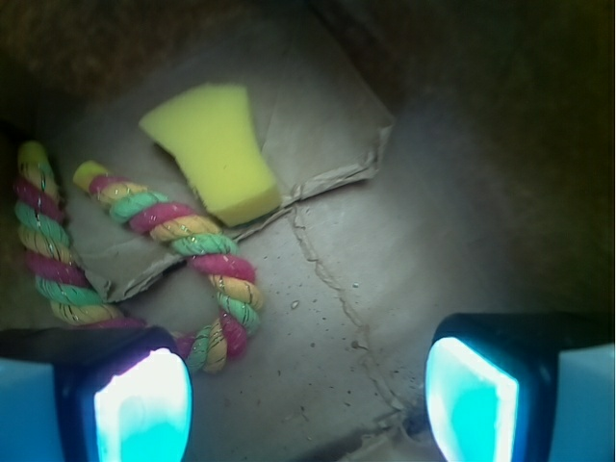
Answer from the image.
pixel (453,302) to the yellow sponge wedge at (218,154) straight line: 12.1 cm.
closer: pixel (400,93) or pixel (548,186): Pixel (548,186).
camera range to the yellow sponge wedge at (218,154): 11.5 cm.
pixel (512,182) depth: 12.3 cm.
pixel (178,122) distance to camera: 12.1 cm.
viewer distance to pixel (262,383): 13.9 cm.
